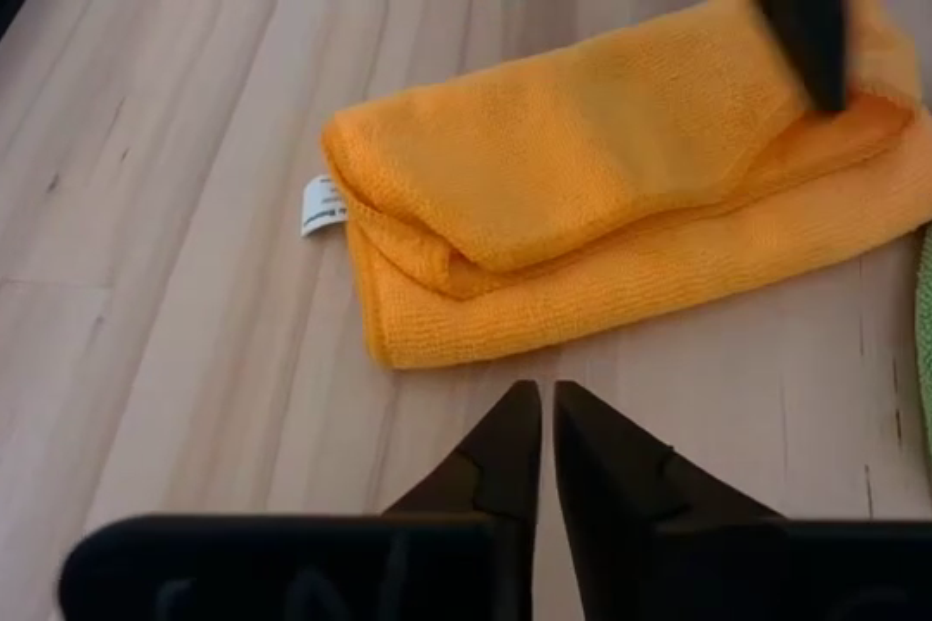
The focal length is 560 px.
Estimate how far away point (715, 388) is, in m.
0.17
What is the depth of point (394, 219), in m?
0.18
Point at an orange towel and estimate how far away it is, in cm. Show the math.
Location: (594, 187)
Opposite edges: (352, 256), (918, 89)
Size in the image = sqrt((918 - 352)^2 + (256 - 89)^2) = 590 px
Real size: about 18.1 cm
Depth = focal length * real size / size in the image = 560 * 18.1 / 590 = 17.2 cm
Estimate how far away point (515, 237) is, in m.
0.17
